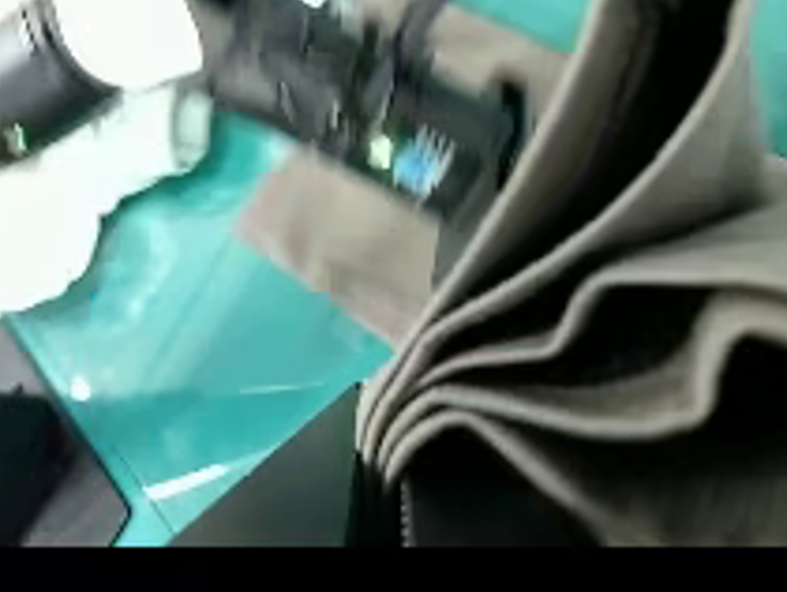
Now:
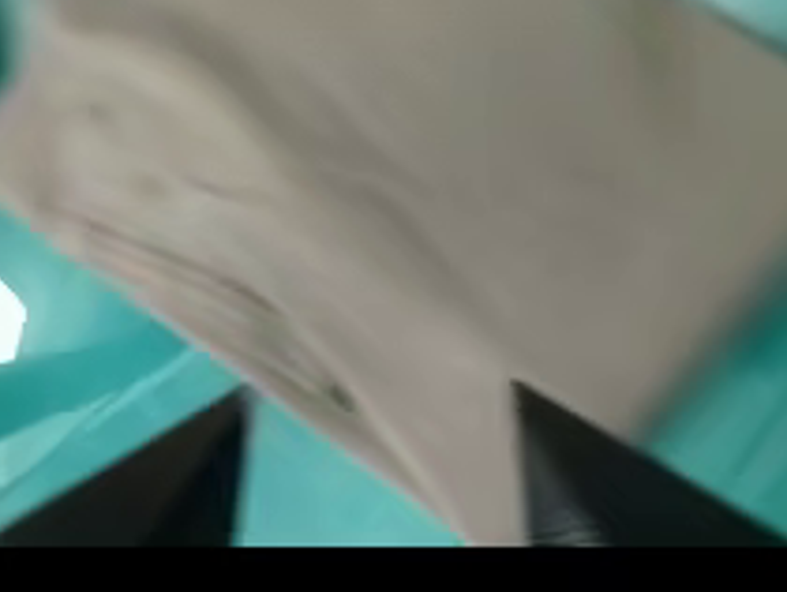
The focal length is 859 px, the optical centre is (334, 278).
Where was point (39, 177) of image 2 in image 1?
[306, 223]
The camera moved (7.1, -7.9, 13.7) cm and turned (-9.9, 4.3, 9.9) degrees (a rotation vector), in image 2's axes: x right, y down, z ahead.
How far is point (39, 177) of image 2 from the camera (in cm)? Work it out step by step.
Same point in image 1: (306, 223)
Lens distortion: small
With the camera's turn undone = (306, 223) rotated by (9.9, -4.3, -9.9) degrees = (217, 82)
Disparity in x = 217 - 39 = 178 px
Pixels from centre = 217 - 334 = -117 px
Depth = (focal length × move right - pixels from centre × move ahead) / disparity = (859 × 7.1 - (-117) × 13.7) / 178 = (6098.9 - (-1602.9)) / 178 = 7701.8 / 178 = 43.3 cm
